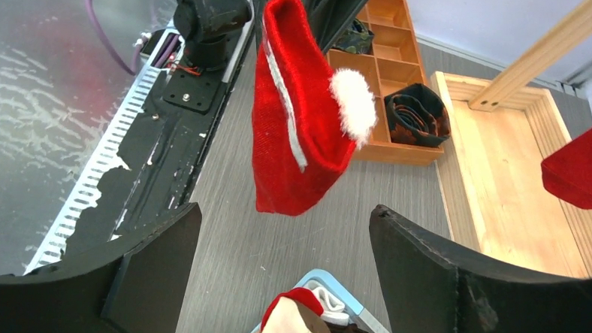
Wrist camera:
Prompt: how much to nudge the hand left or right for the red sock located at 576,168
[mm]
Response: 278 millimeters right

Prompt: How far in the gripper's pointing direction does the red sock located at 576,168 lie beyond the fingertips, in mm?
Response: about 116 millimeters

